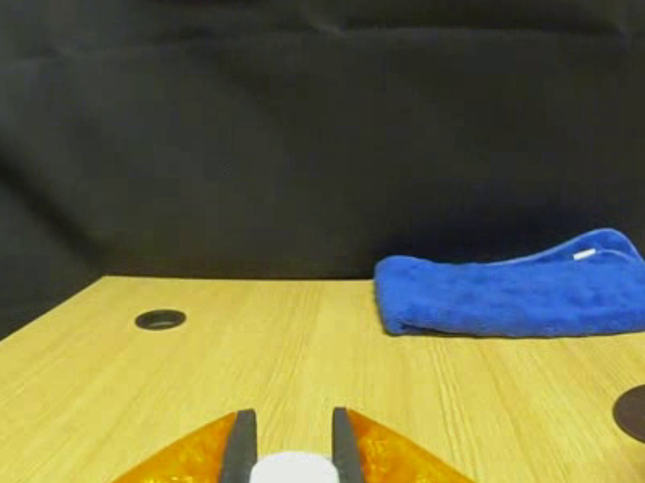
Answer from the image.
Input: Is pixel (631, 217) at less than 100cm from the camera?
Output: yes
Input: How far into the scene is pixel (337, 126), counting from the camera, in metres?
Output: about 0.562m
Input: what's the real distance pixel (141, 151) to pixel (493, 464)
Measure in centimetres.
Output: about 52.4cm
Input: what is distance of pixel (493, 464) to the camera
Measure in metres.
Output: about 0.286m
